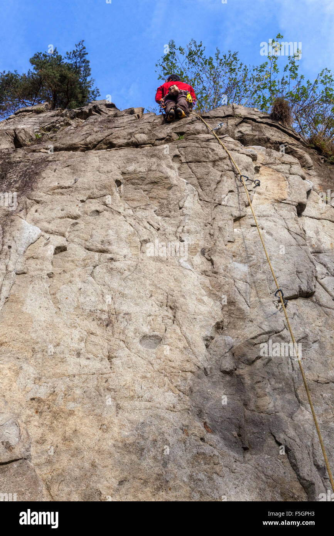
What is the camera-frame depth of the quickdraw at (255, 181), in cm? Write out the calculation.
Edge pixels: (239, 178), (260, 185)
Actual span across the line of sight ≈ 39.3 cm
Span in the image = √((260 - 239)² + (185 - 178)²) = 22 px
Focal length ≈ 380 px
Depth = focal length · actual span / span in the image = 380 · 39.3 / 22 = 678.8 cm
